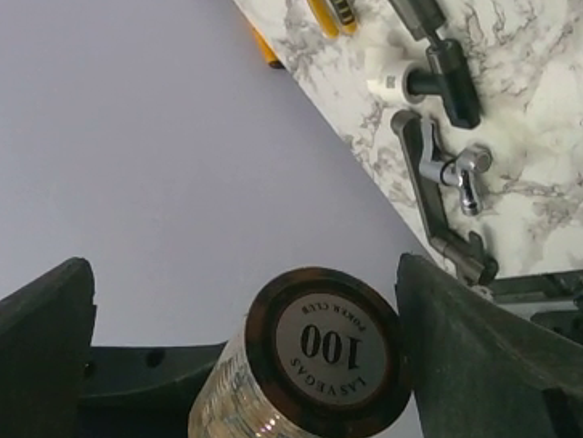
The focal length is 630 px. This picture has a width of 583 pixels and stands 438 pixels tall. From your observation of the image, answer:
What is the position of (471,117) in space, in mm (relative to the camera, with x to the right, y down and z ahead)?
(146, -82, 513)

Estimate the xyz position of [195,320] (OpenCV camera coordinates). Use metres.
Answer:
(-0.126, 0.131, 0.822)

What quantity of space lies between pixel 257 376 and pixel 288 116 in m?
0.776

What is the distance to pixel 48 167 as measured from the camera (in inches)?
32.52

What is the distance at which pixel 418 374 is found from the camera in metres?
0.130

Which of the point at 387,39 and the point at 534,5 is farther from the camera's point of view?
the point at 387,39

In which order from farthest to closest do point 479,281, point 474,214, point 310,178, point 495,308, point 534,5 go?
1. point 310,178
2. point 479,281
3. point 474,214
4. point 534,5
5. point 495,308

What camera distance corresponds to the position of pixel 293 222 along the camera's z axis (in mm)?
861

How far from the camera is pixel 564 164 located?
47.8 cm

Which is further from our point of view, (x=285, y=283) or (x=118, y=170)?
(x=118, y=170)

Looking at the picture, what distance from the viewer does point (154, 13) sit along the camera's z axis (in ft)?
2.893

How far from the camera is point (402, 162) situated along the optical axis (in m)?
0.719

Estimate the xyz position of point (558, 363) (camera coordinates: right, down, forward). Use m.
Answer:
(0.034, 0.018, 0.082)

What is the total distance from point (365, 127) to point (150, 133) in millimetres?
301

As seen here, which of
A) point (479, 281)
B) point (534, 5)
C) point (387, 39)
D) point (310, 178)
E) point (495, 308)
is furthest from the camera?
point (310, 178)

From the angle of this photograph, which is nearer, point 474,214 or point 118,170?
point 474,214

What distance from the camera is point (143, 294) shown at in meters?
0.817

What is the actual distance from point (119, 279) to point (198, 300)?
106 mm

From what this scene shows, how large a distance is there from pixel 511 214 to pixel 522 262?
6.7 cm

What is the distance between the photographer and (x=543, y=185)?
517 mm

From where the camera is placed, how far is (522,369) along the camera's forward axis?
8.0 centimetres

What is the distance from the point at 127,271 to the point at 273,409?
724 millimetres

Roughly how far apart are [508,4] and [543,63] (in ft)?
0.154
